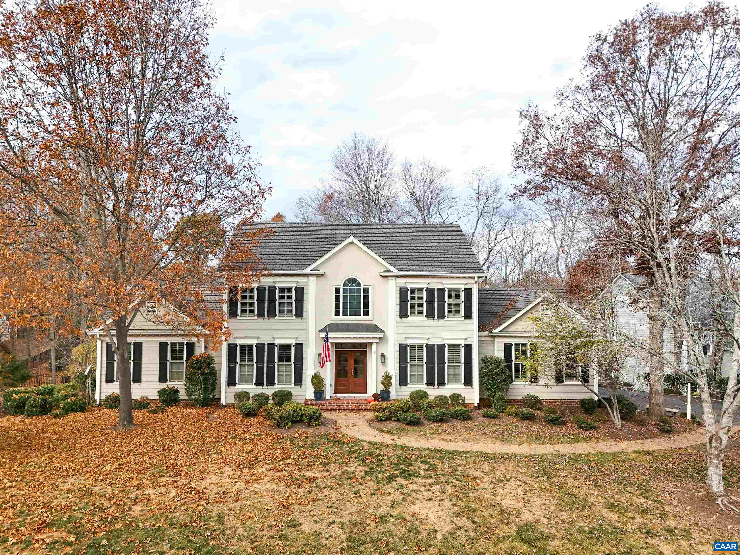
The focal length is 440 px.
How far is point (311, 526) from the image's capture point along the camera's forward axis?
7.61 meters

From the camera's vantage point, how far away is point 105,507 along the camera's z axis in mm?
8164

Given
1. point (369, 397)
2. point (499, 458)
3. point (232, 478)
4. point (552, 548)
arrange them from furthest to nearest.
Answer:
1. point (369, 397)
2. point (499, 458)
3. point (232, 478)
4. point (552, 548)

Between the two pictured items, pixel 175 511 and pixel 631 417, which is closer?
pixel 175 511

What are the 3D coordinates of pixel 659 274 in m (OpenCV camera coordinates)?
(7.37, -0.09, 11.10)

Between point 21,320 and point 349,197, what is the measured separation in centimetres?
2634

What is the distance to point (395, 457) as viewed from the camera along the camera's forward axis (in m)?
11.5

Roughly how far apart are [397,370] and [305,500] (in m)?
10.4

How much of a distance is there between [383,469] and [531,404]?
9788 mm

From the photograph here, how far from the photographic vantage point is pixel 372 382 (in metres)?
18.7

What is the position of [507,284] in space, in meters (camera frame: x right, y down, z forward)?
(11.35, 0.59, 36.12)

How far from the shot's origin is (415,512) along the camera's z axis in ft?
27.0

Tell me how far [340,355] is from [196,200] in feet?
28.5

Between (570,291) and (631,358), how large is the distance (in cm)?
450

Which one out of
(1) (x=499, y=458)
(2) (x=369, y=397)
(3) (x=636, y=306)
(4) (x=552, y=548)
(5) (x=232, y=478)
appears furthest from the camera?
(2) (x=369, y=397)

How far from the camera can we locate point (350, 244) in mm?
19234

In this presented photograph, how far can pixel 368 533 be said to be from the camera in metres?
7.43

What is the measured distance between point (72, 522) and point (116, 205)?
8862mm

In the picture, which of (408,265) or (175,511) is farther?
(408,265)

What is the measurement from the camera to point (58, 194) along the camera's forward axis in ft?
42.3

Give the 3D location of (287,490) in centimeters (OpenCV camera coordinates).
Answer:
(-173, 446, 916)

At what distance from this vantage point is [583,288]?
1717 centimetres

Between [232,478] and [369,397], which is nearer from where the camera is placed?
[232,478]
